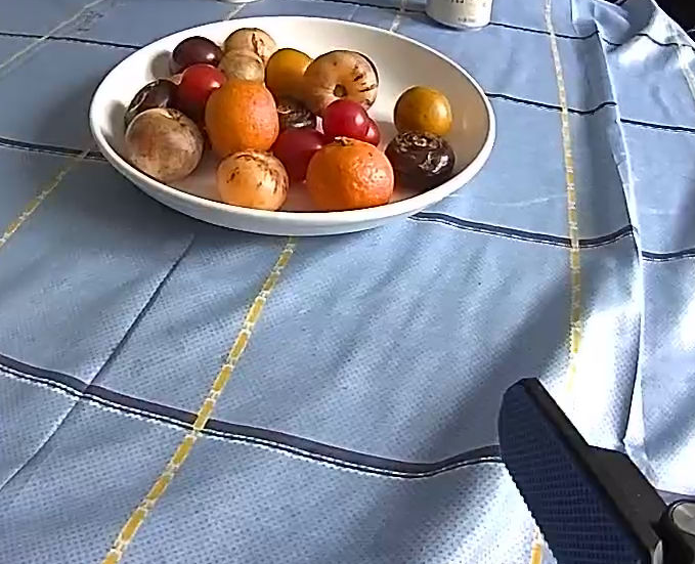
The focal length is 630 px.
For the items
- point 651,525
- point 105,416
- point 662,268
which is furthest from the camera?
point 662,268

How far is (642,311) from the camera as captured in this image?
0.996 ft

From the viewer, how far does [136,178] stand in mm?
313

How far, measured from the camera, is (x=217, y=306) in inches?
11.92

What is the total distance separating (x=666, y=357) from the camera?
0.298 metres

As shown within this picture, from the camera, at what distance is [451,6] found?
55.7 centimetres

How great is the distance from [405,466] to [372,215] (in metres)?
0.122

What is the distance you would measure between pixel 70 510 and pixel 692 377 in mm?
293

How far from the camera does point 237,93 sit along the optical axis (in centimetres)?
33.7

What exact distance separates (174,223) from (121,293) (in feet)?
0.188

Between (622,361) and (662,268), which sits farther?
(662,268)

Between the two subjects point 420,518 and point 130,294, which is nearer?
point 420,518

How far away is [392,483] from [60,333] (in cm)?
16.9

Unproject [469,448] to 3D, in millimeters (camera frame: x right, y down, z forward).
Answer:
(52, 70, 254)

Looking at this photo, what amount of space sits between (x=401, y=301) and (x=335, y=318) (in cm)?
3.7

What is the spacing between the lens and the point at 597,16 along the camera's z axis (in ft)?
2.030

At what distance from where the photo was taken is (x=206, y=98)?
0.357 metres

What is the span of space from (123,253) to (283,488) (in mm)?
159

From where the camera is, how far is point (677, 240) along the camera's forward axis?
36.3 centimetres

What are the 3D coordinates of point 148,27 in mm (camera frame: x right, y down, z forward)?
(-184, -240, 539)

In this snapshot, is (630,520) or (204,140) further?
(204,140)

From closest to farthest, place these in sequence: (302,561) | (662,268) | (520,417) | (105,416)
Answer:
(520,417), (302,561), (105,416), (662,268)

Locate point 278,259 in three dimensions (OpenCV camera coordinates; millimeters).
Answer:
(-36, -12, 330)
